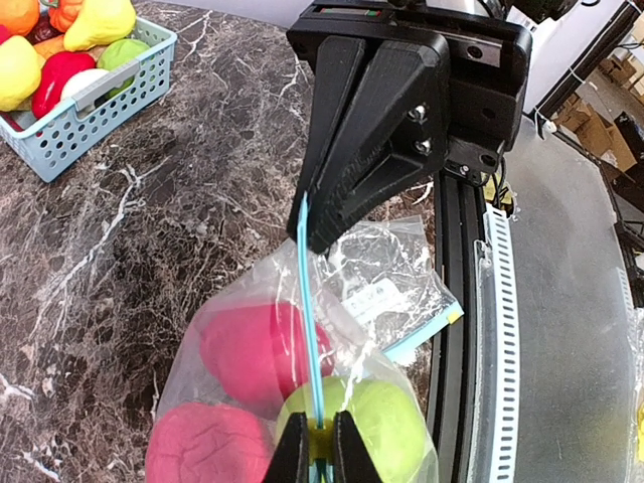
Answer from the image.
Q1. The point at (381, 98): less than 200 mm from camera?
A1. Yes.

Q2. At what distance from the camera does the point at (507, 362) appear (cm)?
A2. Approximately 33.0 cm.

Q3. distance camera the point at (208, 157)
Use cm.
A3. That's 35.2 cm.

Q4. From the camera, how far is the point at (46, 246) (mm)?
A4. Depth: 258 mm.

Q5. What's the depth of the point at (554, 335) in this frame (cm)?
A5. Depth: 36.6 cm.

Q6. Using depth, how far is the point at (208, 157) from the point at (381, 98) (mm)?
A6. I get 285 mm.

